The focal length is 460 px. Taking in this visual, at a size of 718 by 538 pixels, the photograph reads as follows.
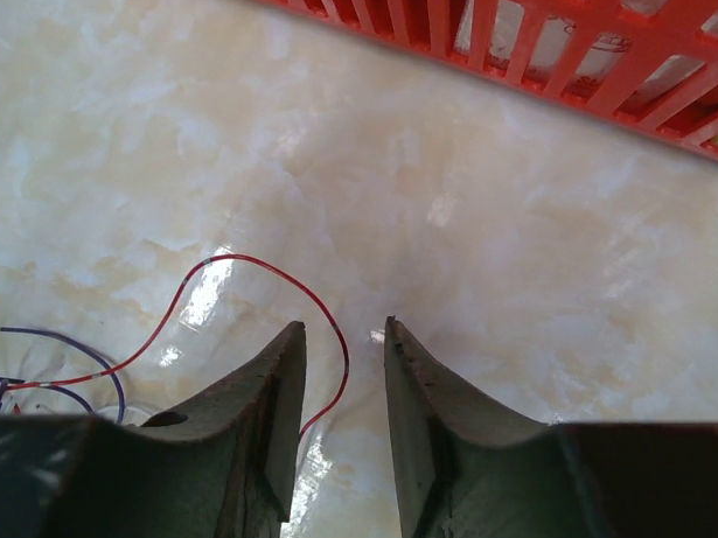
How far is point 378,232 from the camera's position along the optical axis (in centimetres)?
18.1

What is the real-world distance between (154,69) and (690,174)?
0.744 feet

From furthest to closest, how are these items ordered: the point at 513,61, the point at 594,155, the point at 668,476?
the point at 594,155 > the point at 513,61 > the point at 668,476

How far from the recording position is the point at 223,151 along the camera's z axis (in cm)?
19.7

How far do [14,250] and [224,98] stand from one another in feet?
0.390

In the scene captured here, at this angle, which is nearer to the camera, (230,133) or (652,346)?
(652,346)

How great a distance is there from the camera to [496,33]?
0.144 m

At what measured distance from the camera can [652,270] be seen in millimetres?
164

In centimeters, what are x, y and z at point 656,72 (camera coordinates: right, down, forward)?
(8.5, -5.6, 13.0)

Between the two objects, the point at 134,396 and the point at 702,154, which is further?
the point at 134,396

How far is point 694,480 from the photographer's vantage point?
0.104 ft

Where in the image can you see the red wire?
(253, 260)

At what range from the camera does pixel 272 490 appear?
0.264 feet

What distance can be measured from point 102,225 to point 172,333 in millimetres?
60

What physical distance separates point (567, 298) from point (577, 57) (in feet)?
0.266

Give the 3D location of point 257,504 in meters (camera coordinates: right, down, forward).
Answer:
(-0.016, 0.036, 0.069)

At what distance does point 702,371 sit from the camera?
15.7 centimetres

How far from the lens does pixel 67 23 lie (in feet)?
0.719
